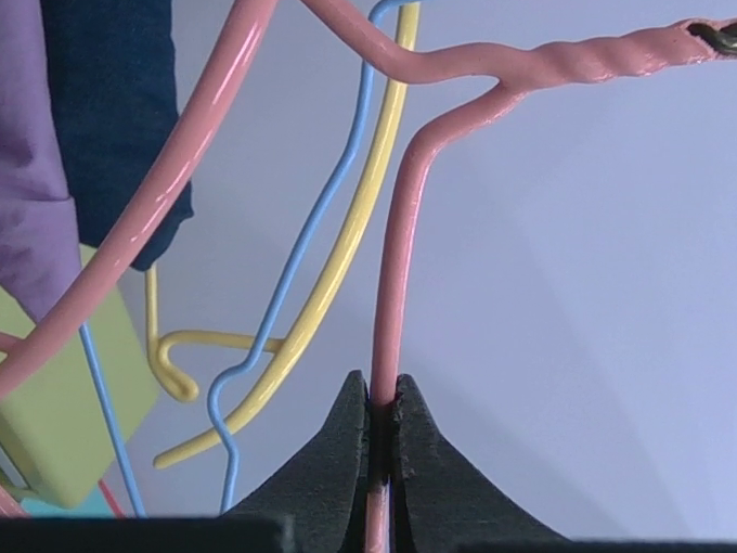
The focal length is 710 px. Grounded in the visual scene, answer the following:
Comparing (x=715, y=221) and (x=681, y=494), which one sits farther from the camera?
(x=681, y=494)

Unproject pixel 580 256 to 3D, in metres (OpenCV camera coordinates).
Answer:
(0.200, -0.019, 0.661)

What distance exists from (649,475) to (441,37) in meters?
0.574

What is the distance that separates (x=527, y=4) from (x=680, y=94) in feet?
0.465

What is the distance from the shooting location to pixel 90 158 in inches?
10.22

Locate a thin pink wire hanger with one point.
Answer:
(561, 60)

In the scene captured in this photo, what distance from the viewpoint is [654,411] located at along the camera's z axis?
0.761 meters

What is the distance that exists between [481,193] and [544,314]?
155 mm

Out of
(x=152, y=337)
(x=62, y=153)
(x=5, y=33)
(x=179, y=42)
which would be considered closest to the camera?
(x=5, y=33)

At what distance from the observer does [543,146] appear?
1.974 feet

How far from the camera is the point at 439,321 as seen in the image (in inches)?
29.09

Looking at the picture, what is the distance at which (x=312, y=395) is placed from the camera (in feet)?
2.755

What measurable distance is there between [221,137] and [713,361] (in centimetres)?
53.6

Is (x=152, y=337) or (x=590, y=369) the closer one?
(x=152, y=337)

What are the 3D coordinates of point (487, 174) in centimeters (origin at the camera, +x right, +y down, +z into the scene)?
(10.5, -9.0, 62.6)

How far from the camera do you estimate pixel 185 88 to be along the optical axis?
2.014 ft

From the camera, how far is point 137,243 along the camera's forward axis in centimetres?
17.4

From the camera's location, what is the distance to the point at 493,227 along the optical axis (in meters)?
0.659
